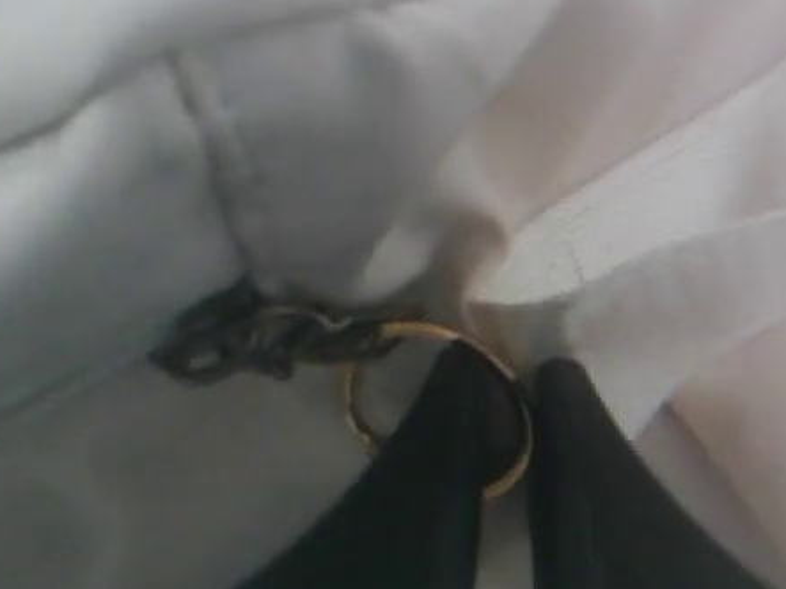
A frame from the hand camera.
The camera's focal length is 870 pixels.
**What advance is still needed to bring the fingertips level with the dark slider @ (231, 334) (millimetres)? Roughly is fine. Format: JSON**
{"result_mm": 8}

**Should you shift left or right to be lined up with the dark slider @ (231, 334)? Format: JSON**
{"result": "left"}

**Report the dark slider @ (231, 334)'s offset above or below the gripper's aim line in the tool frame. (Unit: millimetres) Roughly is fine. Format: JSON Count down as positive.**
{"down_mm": -10}

